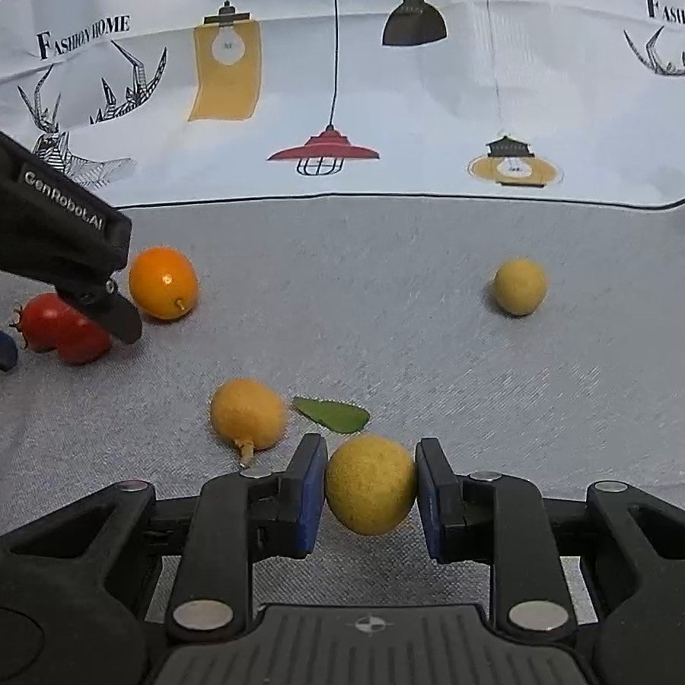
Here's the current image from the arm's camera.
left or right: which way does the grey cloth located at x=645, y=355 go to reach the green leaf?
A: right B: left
B: left
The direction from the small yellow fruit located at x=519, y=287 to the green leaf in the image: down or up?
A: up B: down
B: down
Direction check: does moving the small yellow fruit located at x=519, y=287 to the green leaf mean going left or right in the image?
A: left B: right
A: left
